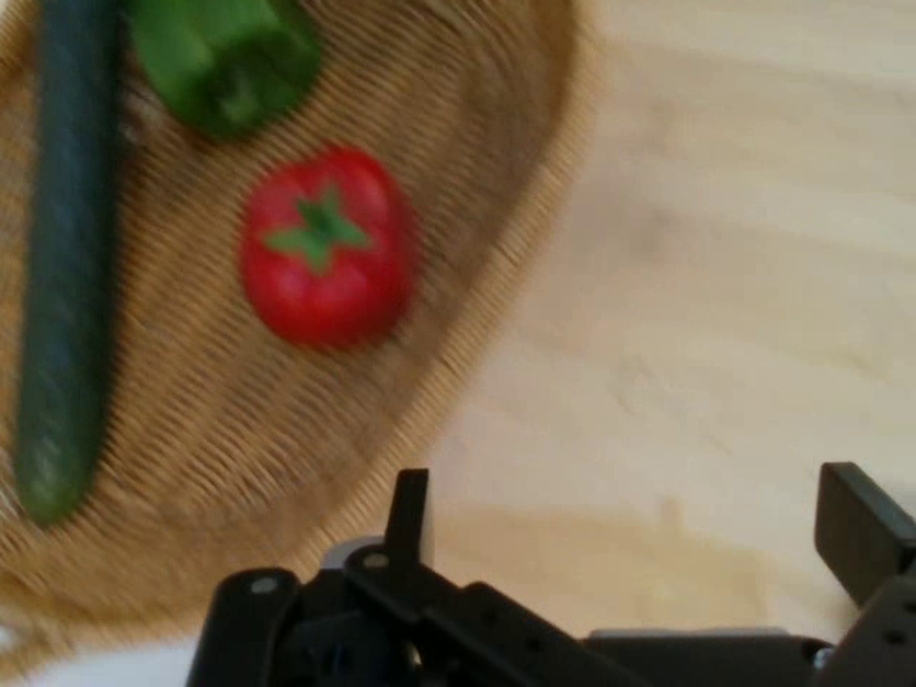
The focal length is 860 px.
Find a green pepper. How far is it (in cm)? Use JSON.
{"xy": [222, 57], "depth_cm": 36.2}
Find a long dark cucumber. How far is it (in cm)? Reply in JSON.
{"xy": [66, 286], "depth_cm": 36.7}
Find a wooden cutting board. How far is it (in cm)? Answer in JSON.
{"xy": [717, 286], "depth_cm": 35.5}
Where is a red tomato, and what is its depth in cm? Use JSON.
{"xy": [328, 246], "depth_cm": 33.4}
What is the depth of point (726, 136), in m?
0.366
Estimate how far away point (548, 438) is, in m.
0.359
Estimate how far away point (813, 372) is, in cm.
33.9
